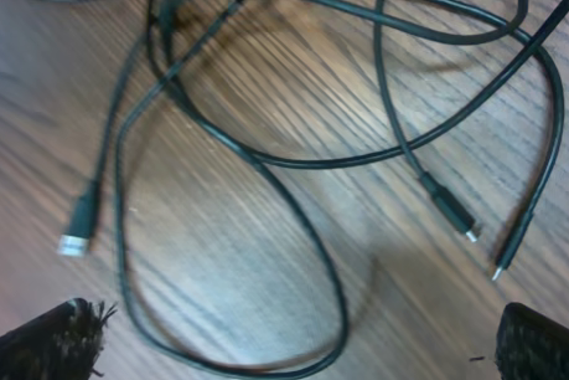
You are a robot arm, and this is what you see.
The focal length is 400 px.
Left or right of the gripper: the small plug at pixel (x=74, y=242)?
Answer: Left
Please report the distance between the lens and the small plug at pixel (x=74, y=242).
Answer: 26.4 cm
